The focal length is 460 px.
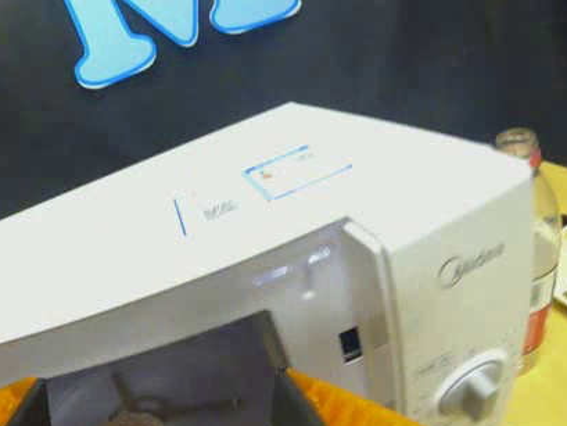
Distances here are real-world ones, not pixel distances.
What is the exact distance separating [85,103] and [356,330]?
1.564ft

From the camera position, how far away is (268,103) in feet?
1.951

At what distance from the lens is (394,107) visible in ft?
2.152

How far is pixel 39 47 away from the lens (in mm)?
471

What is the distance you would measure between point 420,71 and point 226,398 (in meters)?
0.592

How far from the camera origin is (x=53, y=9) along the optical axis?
18.27 inches

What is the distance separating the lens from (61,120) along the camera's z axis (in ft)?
1.654

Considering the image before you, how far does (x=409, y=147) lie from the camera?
0.234 metres

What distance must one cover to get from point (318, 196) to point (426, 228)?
6.2 cm

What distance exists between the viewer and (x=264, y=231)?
18.6cm

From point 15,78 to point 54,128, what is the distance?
0.308ft

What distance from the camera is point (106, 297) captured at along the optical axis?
16.6 centimetres

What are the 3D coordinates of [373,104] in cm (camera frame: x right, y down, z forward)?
(14.2, -17.8, 64.4)

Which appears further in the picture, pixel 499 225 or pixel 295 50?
pixel 295 50

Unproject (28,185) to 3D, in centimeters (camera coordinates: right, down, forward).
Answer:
(-32.9, -4.0, 50.9)

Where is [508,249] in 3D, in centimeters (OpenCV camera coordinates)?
(9.9, 1.8, 17.4)

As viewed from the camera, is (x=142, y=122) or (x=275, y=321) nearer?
(x=275, y=321)

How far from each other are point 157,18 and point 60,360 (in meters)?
0.513

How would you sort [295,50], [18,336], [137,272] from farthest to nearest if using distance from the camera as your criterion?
[295,50]
[137,272]
[18,336]

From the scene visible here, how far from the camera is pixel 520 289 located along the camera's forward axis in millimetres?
188

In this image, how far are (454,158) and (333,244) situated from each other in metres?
0.082

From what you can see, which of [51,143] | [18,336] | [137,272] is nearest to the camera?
[18,336]

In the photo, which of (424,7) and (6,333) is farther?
(424,7)
